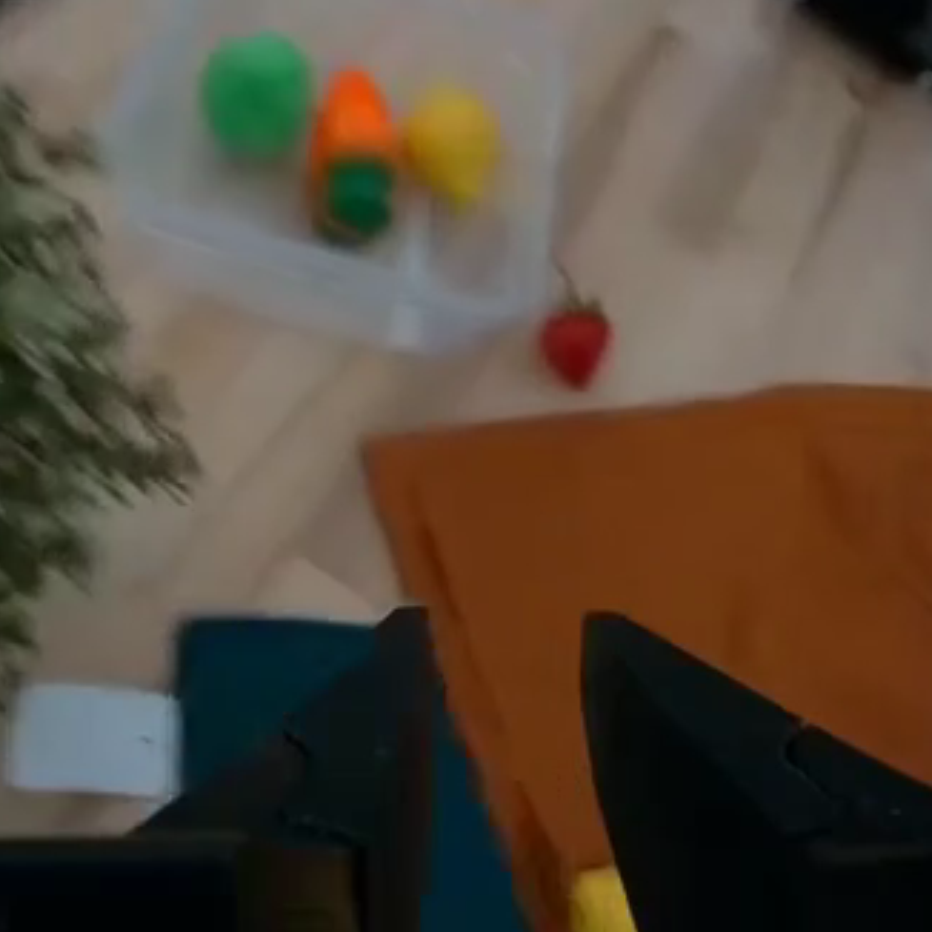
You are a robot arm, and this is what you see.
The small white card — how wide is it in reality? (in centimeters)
The small white card measures 3.5 centimeters across.

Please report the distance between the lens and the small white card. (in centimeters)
The depth of the small white card is 30.7 centimeters.

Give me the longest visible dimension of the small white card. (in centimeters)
End to end, the small white card spans about 5.4 centimeters.

